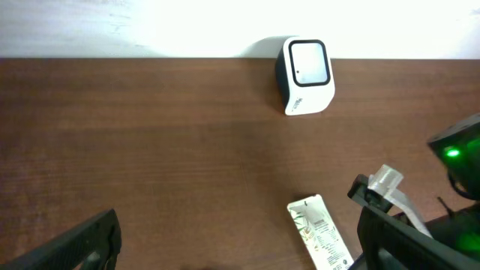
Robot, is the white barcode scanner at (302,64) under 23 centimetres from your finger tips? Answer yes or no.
no
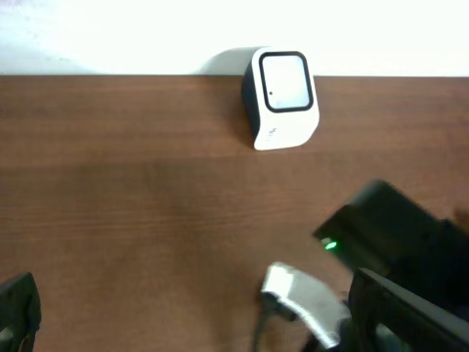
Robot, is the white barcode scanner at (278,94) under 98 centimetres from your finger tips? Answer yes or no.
yes
